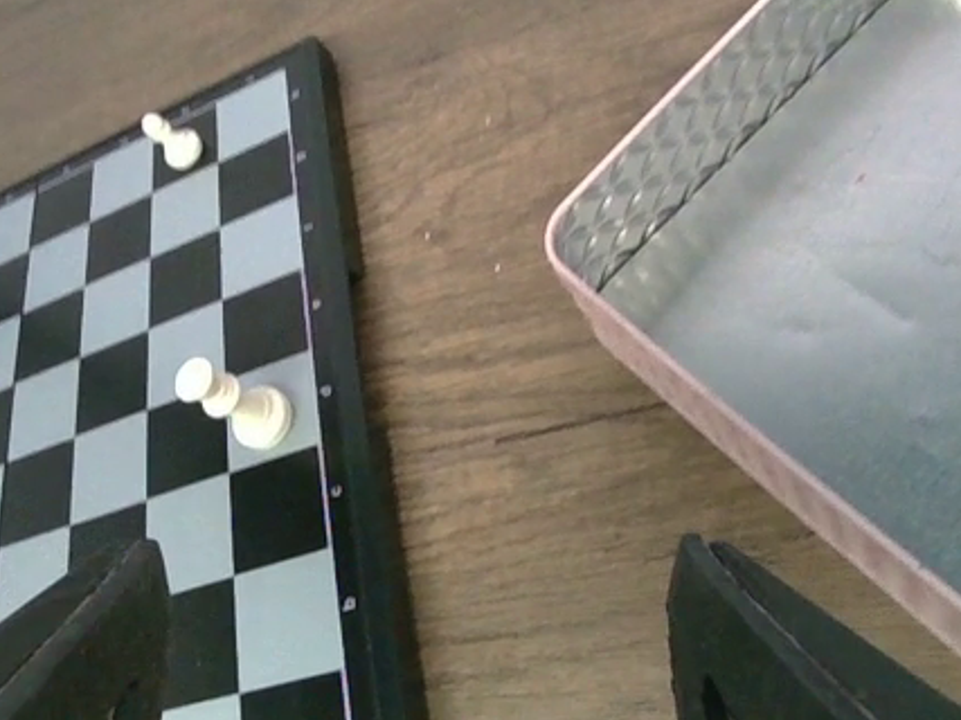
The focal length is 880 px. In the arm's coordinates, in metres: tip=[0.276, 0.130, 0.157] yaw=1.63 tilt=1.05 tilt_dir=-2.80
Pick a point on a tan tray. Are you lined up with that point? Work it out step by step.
Tan tray: at (865, 277)
Spot straight below the gripper: (679, 712)
Gap right in the picture ≈ 0.064 m
Gap up in the picture ≈ 0.099 m
Picture right, in the arm's axes = (cos(yaw), sin(yaw)) = (cos(1.63), sin(1.63)) = (-0.059, 0.998)
Picture up, in the arm's axes = (-sin(yaw), cos(yaw)) = (-0.998, -0.059)
Move = gap right · picture right + gap up · picture up = 0.064 · (-0.059, 0.998) + 0.099 · (-0.998, -0.059) = (-0.103, 0.058) m
New position = tip + move = (0.276, 0.130) + (-0.103, 0.058) = (0.173, 0.188) m
Length of the move = √((-0.103)² + 0.058²) = 0.118 m
Lined up (within 0.02 m)? 0.118 ≥ 0.02, so no
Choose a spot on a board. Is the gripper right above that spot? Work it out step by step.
Board: at (39, 442)
Spot straight below the gripper: (679, 712)
Gap right in the picture ≈ -0.206 m
Gap up in the picture ≈ 0.091 m
Picture right, in the arm's axes = (cos(yaw), sin(yaw)) = (cos(1.63), sin(1.63)) = (-0.059, 0.998)
Picture up, in the arm's axes = (-sin(yaw), cos(yaw)) = (-0.998, -0.059)
Move = gap right · picture right + gap up · picture up = -0.206 · (-0.059, 0.998) + 0.091 · (-0.998, -0.059) = (-0.079, -0.211) m
New position = tip + move = (0.276, 0.130) + (-0.079, -0.211) = (0.197, -0.081) m
Length of the move = √((-0.079)² + (-0.211)²) = 0.225 m
Lined up (within 0.02 m)? 0.225 ≥ 0.02, so no
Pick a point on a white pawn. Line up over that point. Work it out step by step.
White pawn: at (259, 412)
Spot straight below the gripper: (679, 712)
Gap right in the picture ≈ -0.104 m
Gap up in the picture ≈ 0.081 m
Picture right, in the arm's axes = (cos(yaw), sin(yaw)) = (cos(1.63), sin(1.63)) = (-0.059, 0.998)
Picture up, in the arm's axes = (-sin(yaw), cos(yaw)) = (-0.998, -0.059)
Move = gap right · picture right + gap up · picture up = -0.104 · (-0.059, 0.998) + 0.081 · (-0.998, -0.059) = (-0.075, -0.109) m
New position = tip + move = (0.276, 0.130) + (-0.075, -0.109) = (0.201, 0.021) m
Length of the move = √((-0.075)² + (-0.109)²) = 0.132 m
Lined up already (within 0.02 m)? 0.132 ≥ 0.02, so no
